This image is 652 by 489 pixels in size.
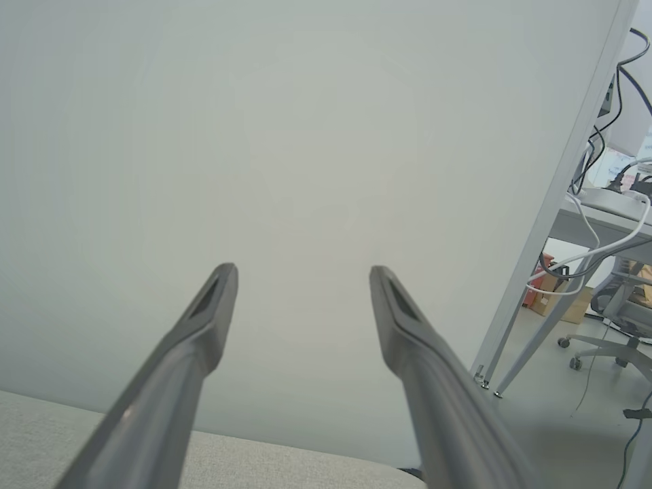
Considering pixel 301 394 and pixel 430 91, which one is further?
pixel 301 394

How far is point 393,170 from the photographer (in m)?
0.479

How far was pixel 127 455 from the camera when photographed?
5.2cm

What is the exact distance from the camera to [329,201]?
19.11 inches

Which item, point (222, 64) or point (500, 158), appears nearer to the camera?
point (222, 64)

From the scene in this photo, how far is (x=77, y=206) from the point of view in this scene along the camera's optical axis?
18.12 inches

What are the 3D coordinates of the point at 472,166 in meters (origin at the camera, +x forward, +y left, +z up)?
(0.486, -0.202, 0.109)

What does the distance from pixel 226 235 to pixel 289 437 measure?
0.368m

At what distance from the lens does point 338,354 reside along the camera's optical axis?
21.44 inches

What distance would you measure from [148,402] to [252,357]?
504 millimetres

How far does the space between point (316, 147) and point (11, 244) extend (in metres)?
0.475

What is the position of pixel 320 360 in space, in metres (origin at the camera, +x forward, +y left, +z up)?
(0.544, 0.011, -0.189)

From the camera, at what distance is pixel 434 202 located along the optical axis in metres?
0.494

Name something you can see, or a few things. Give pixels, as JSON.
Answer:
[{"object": "desk", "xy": [627, 228]}, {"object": "office chair", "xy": [623, 322]}]

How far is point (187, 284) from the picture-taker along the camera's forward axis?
1.664 ft

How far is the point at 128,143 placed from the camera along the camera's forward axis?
445 mm

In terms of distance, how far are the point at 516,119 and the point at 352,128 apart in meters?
0.226

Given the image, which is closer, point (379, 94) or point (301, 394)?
point (379, 94)
